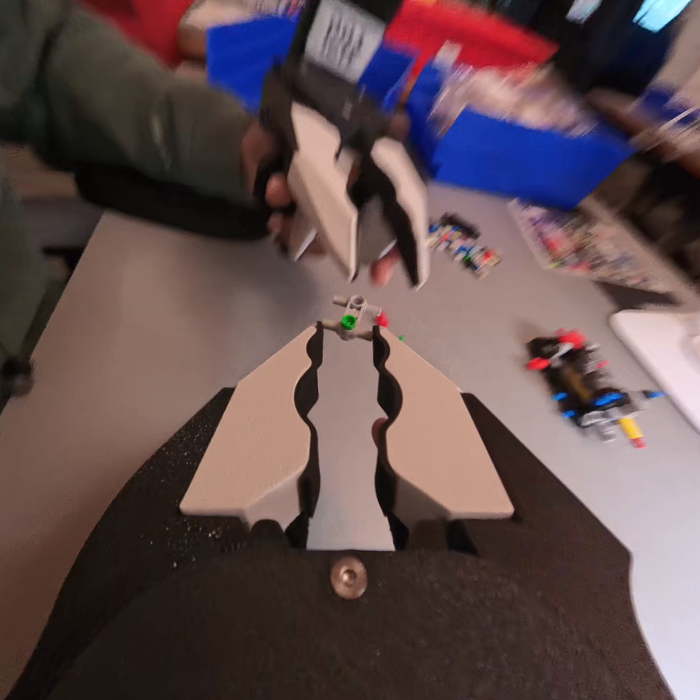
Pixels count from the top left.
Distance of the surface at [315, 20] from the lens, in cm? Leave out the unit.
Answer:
18.0
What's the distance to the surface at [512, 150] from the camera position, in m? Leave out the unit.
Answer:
0.450
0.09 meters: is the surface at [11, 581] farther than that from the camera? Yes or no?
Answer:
yes
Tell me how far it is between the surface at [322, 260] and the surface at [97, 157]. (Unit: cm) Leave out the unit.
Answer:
21.9
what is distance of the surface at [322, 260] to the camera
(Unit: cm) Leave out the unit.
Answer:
31.5
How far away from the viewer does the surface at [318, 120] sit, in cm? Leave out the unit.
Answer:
17.1
